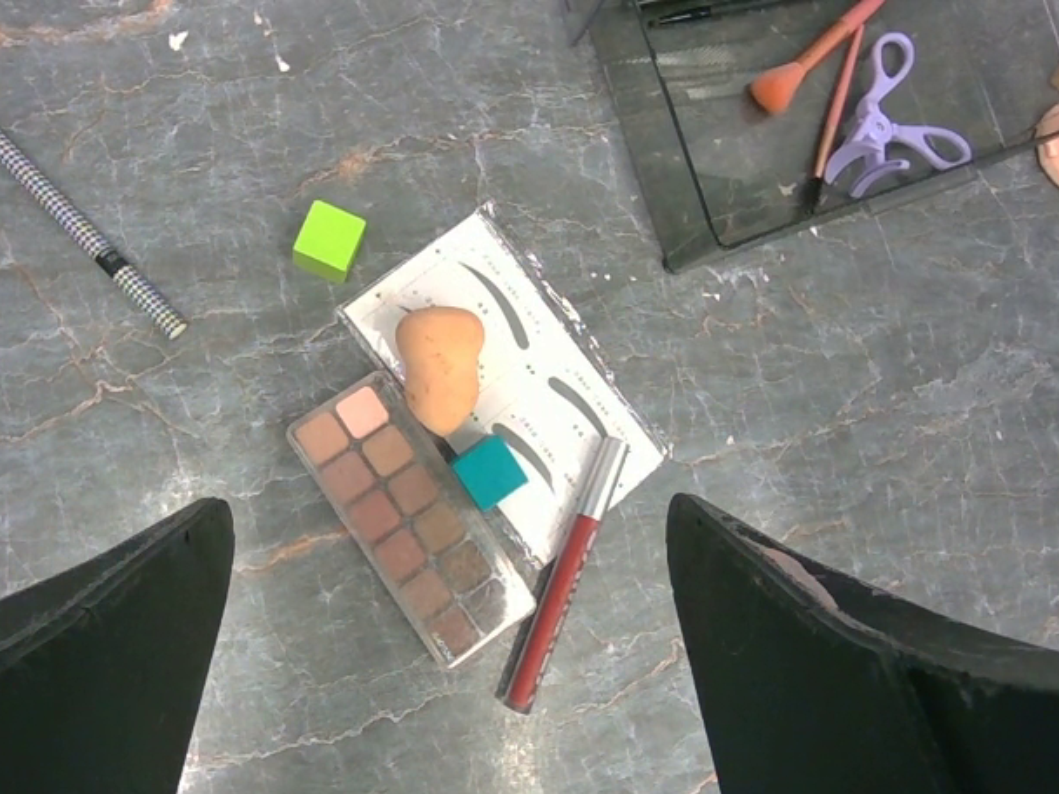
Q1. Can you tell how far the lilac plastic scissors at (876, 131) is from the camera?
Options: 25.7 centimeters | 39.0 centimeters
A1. 39.0 centimeters

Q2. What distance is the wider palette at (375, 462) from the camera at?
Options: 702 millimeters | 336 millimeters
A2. 336 millimeters

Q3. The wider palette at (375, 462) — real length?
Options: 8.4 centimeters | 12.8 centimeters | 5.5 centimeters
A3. 12.8 centimeters

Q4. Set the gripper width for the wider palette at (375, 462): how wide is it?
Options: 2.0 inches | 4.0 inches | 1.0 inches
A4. 2.0 inches

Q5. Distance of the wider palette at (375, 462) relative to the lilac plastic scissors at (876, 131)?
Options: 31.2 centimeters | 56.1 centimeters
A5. 31.2 centimeters

